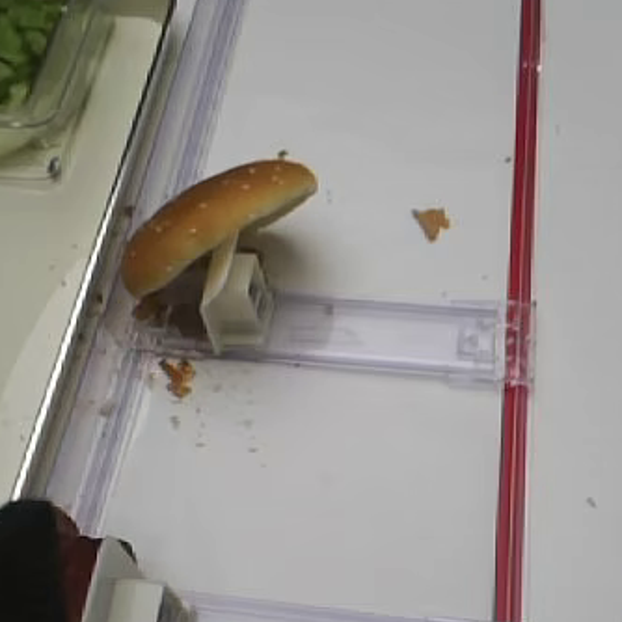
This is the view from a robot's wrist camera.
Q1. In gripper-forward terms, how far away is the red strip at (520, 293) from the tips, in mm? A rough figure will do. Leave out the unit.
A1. 278

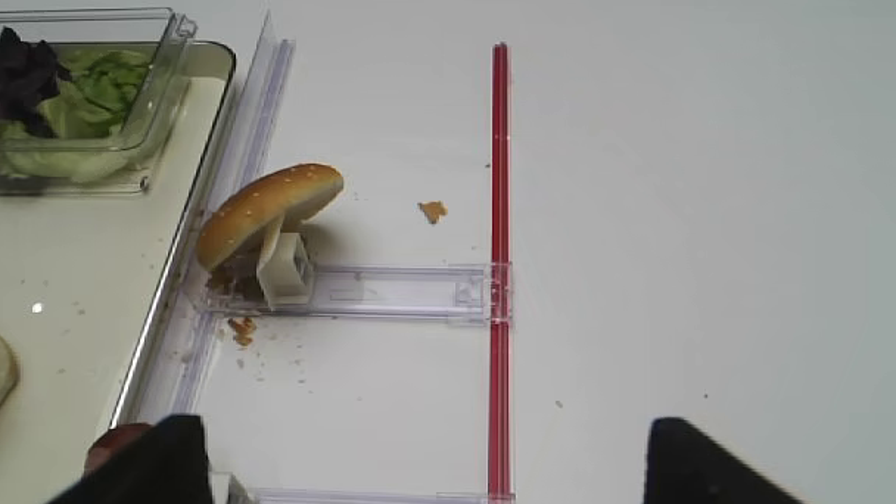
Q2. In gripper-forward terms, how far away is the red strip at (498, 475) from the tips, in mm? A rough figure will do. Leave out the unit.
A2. 186

